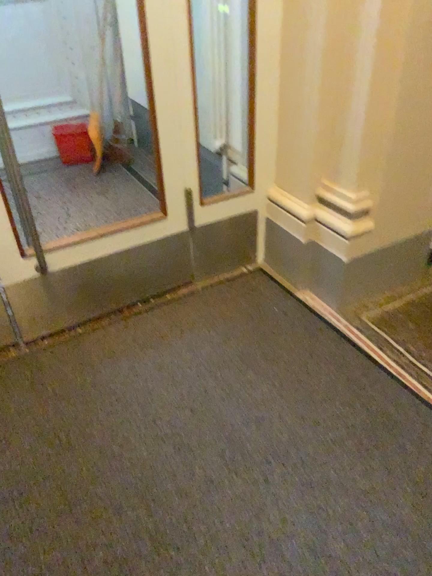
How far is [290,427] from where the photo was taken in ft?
5.48

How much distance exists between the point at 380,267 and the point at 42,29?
9.98 ft

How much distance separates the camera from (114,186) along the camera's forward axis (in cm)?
350

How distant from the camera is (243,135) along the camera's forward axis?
2.70 metres

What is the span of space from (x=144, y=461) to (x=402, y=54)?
1672mm

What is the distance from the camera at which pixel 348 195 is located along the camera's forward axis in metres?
2.02

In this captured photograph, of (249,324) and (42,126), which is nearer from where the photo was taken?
(249,324)

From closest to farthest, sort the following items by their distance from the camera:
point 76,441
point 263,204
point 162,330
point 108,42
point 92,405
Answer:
1. point 76,441
2. point 92,405
3. point 162,330
4. point 263,204
5. point 108,42

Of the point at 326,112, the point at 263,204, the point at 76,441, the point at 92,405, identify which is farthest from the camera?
the point at 263,204

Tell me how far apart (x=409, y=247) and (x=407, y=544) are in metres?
1.30

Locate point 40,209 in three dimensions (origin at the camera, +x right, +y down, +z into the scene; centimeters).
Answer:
(-112, -46, 306)

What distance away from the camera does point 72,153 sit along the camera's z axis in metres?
3.68

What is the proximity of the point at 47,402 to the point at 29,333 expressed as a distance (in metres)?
0.37

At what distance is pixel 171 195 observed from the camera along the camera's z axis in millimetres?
2082

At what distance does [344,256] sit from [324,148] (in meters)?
0.46

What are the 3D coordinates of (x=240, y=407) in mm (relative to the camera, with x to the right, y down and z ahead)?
(94, 460, 1753)

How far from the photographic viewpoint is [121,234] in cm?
208

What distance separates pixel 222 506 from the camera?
144 cm

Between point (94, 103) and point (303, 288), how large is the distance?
8.69ft

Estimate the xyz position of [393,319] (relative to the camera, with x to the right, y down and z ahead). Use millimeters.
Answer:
(800, 169, 2141)

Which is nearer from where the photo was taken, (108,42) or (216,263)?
(216,263)

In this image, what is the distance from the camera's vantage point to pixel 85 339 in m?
2.10

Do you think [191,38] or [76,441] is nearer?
[76,441]
